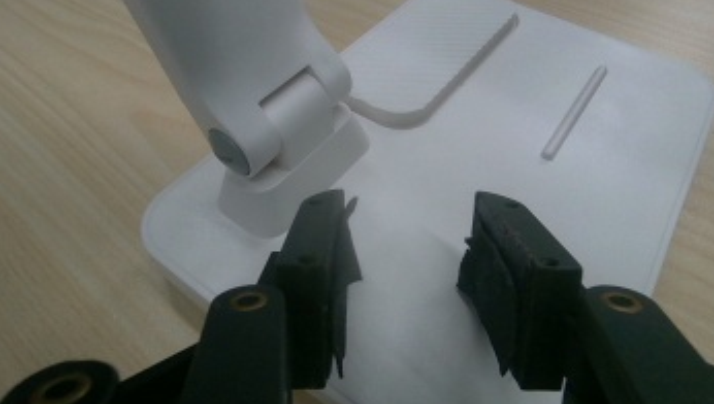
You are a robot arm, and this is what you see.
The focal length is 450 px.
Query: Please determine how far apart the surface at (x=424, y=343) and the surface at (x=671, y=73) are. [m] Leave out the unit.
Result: 0.141
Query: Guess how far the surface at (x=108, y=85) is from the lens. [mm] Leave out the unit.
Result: 190
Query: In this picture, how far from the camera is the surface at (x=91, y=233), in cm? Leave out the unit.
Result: 14.2
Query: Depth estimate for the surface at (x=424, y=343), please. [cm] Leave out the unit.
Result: 10.3
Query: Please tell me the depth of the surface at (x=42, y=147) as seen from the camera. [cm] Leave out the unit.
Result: 16.8
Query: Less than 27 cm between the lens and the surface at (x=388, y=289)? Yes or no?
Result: yes
